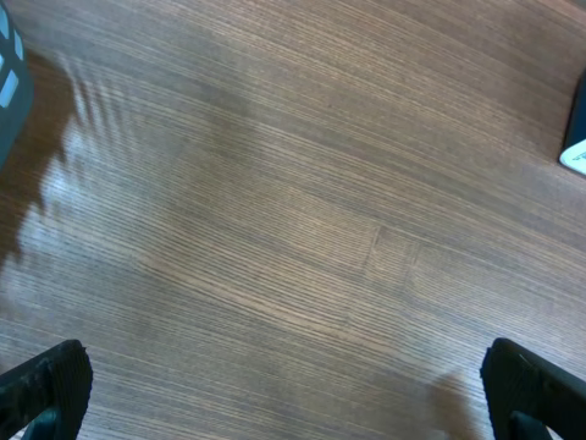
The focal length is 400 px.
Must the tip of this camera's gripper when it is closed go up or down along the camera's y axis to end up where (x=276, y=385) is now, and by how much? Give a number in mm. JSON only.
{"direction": "down", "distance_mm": 87}

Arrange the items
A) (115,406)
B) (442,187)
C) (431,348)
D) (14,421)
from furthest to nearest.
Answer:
1. (442,187)
2. (431,348)
3. (115,406)
4. (14,421)

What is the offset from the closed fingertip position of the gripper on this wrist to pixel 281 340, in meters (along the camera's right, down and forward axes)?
(-0.007, 0.055, 0.198)

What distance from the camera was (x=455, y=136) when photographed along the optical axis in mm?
344

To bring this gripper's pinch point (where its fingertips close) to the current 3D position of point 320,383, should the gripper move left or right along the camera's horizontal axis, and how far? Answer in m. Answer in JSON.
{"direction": "right", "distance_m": 0.022}

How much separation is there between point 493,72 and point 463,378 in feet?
0.881

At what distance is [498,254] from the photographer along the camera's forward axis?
33.7cm

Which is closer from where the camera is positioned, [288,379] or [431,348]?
[288,379]

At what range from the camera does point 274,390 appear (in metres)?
0.287

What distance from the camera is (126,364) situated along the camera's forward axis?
0.887ft

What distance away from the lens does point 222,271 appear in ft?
0.956

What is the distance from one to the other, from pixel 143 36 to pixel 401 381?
33.3cm

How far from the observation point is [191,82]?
30.6cm

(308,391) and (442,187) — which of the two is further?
(442,187)

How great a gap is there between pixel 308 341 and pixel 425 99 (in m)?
0.226

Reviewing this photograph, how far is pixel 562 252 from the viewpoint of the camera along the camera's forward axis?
13.75 inches

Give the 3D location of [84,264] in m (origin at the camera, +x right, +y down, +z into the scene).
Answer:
(-0.146, 0.031, 0.274)

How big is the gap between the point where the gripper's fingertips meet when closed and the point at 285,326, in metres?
0.205

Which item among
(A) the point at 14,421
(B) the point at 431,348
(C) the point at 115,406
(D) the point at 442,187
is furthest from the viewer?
(D) the point at 442,187

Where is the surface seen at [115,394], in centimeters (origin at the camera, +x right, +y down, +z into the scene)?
(-12.1, 11.9, 26.7)

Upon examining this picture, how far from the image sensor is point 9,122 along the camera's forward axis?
0.247m

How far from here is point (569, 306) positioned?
0.343 m

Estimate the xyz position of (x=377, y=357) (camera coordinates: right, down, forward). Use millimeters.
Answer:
(65, 106, 305)

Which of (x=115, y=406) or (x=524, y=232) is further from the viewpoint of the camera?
(x=524, y=232)

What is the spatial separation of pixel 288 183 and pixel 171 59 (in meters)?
0.132

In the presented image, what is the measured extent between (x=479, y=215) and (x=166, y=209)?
0.256 metres

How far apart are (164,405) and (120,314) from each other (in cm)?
7.0
